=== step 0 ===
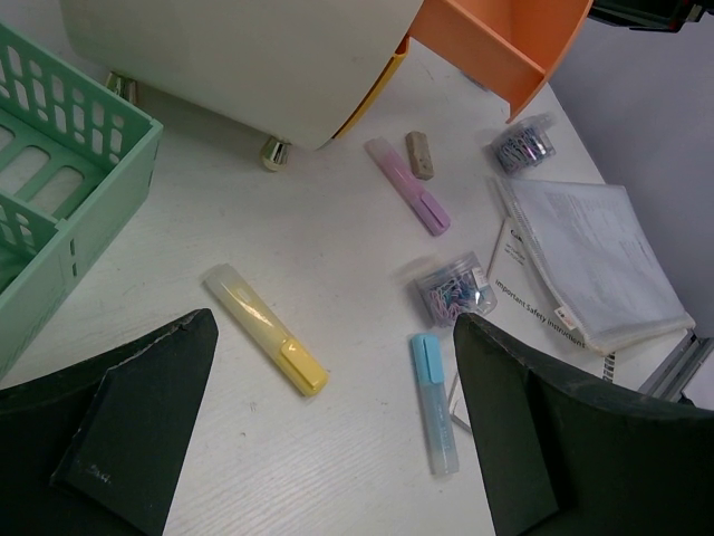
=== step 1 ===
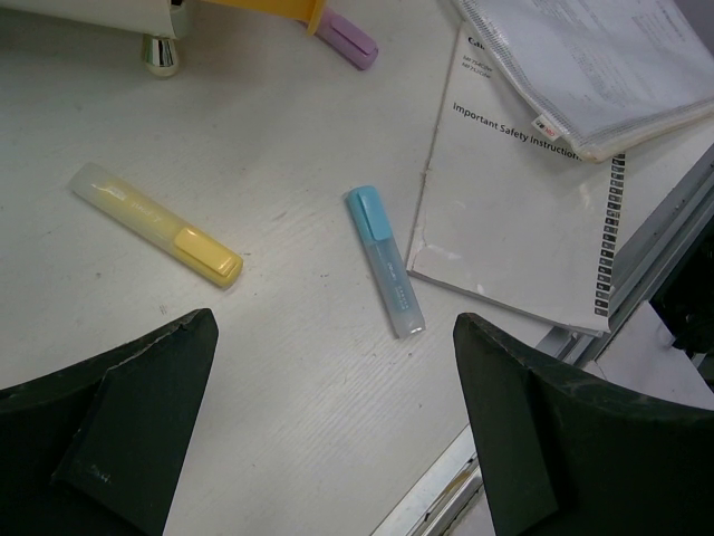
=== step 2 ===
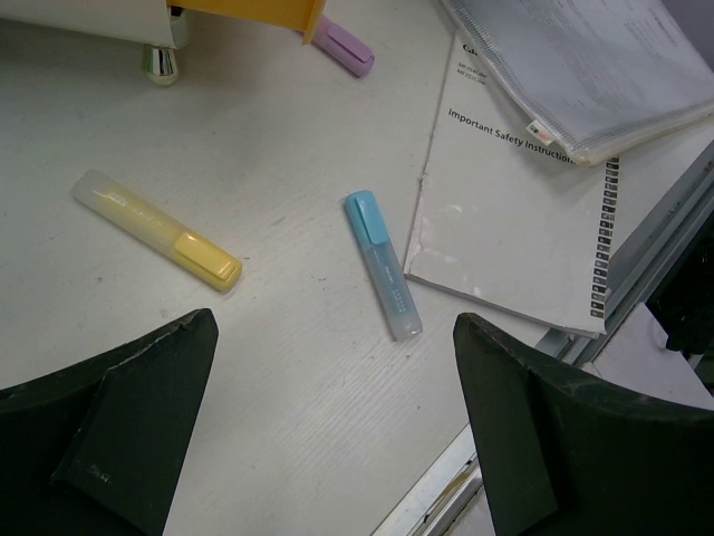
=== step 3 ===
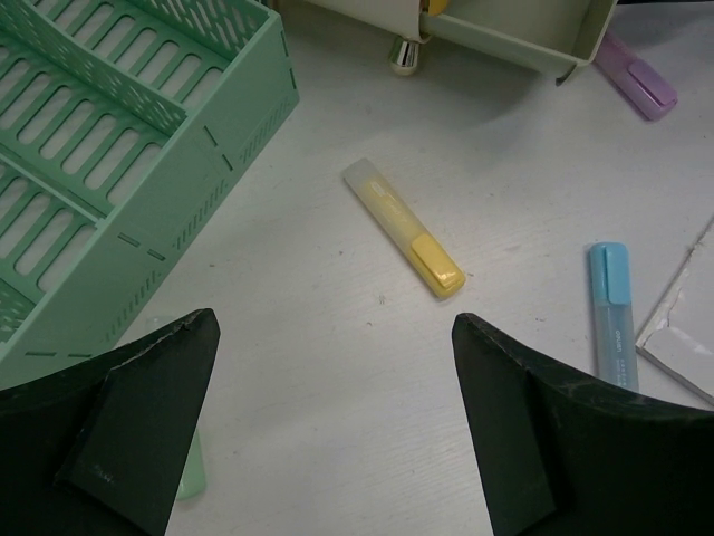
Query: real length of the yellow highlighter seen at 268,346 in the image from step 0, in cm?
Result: Around 12.0 cm
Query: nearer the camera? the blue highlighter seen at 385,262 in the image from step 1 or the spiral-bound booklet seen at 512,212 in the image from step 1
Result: The blue highlighter
